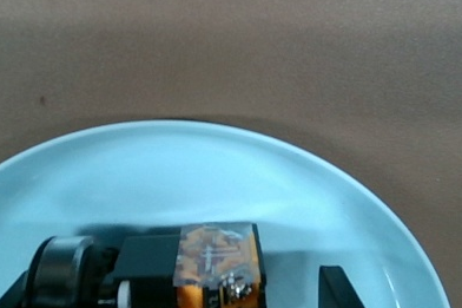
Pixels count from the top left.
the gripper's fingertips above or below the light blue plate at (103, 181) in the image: below
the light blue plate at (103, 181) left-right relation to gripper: left
